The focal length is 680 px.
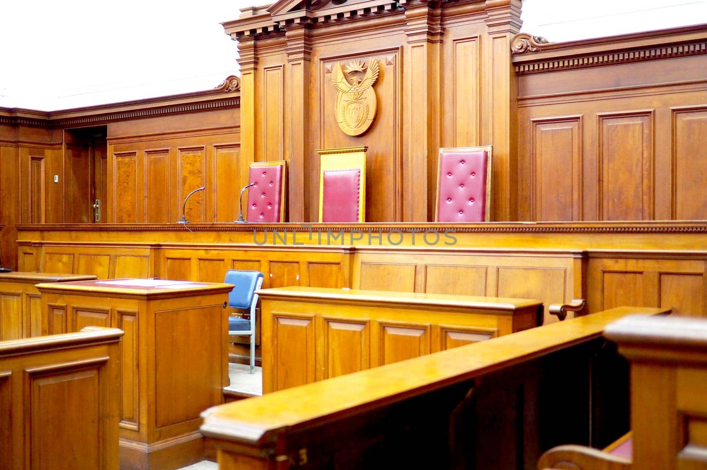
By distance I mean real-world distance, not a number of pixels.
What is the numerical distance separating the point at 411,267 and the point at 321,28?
140 inches

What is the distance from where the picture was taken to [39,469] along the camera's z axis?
2523 millimetres

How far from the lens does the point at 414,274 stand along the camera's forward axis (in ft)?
13.1

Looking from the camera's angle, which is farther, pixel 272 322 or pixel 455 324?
pixel 272 322

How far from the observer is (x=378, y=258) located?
425cm

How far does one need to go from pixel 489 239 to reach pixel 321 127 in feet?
10.1

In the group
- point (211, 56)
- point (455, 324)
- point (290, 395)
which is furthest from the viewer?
point (211, 56)

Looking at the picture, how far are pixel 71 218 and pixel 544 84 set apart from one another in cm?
671

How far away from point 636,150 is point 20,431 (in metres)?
4.71

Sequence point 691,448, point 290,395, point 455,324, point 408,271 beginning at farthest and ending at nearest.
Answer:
point 408,271 > point 455,324 > point 290,395 > point 691,448

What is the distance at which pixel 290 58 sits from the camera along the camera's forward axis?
6809mm

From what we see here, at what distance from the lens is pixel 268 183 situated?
672cm

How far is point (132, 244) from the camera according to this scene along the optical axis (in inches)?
220

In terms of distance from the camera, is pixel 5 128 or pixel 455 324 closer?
pixel 455 324

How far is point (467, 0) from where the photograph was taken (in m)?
5.89

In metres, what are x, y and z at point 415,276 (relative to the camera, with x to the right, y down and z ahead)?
(0.36, 0.24, 4.00)

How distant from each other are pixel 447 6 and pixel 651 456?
5555mm

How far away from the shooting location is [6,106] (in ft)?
30.0

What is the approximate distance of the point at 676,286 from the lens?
3.25 m

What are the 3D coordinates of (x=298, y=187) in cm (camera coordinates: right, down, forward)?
(-54, -47, 676)

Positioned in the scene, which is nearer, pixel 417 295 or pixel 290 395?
pixel 290 395

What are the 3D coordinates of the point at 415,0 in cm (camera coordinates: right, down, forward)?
(55, -206, 602)

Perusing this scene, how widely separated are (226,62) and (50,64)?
10.4ft
